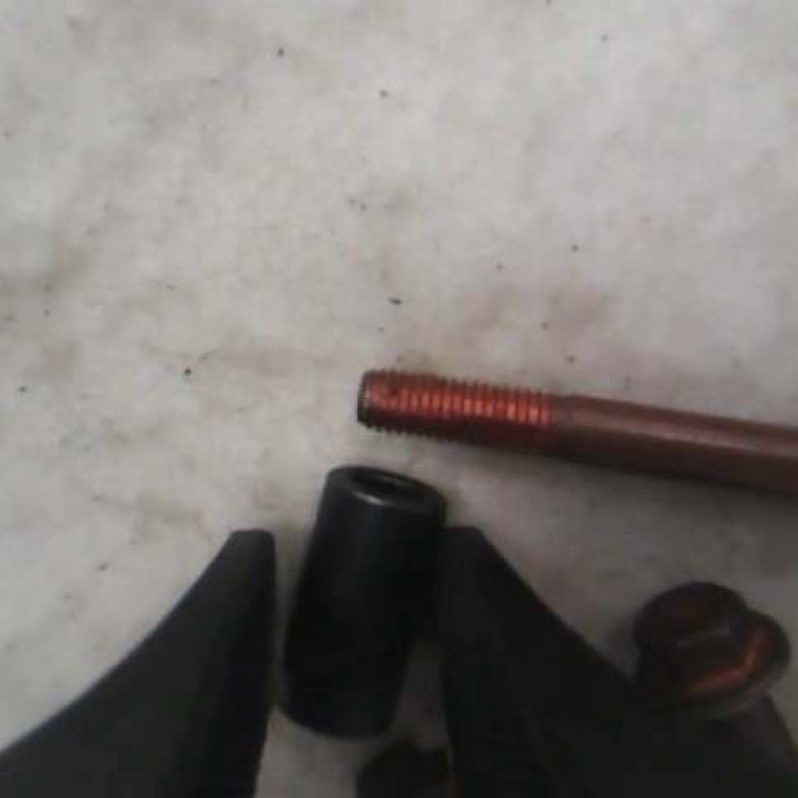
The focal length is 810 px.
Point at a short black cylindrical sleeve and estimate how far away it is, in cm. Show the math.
Location: (363, 599)
Endpoints: (323, 734), (397, 473)
Size in pixels = sqrt((397 - 323)^2 + (734 - 473)^2) = 271 px
Physical size ≈ 3.6 cm
Depth = focal length * physical size / size in pixels = 810 * 3.6 / 271 = 10.8 cm
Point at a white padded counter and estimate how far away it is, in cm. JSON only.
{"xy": [75, 250], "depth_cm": 12.4}
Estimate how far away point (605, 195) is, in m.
0.117
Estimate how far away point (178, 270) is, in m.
0.123
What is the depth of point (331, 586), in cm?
11.0
